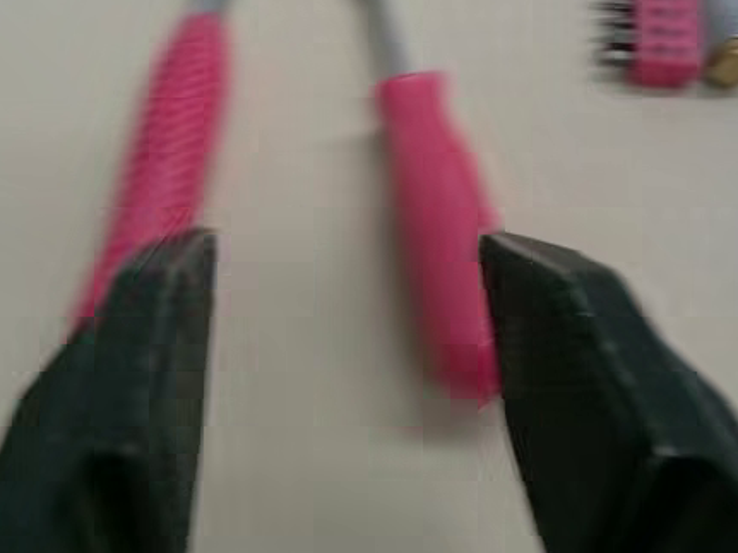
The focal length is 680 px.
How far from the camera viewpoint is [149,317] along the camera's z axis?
6.5 centimetres

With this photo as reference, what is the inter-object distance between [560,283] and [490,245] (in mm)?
26

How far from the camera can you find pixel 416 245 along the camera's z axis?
15.5 centimetres

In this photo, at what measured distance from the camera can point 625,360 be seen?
0.07 m

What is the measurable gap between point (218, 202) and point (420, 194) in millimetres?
56

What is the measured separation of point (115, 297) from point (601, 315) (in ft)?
0.16

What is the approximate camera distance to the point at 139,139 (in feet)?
0.60

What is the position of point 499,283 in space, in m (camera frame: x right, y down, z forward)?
(0.018, 0.001, 0.094)

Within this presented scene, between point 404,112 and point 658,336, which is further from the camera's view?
point 404,112

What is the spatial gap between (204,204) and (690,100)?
14.3cm

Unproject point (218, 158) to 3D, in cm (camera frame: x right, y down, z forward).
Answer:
(-4.3, -3.4, 18.9)

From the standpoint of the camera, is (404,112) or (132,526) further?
(404,112)

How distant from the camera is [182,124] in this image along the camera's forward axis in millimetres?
182

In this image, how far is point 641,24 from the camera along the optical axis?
0.21 metres

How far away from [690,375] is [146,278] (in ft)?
0.18

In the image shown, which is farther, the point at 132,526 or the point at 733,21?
the point at 733,21

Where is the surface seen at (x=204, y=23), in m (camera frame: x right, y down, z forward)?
(-0.052, -0.080, 0.206)

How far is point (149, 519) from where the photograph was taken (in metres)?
0.06

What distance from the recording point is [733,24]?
0.673ft

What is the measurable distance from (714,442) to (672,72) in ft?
0.55

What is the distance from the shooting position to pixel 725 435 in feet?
0.21
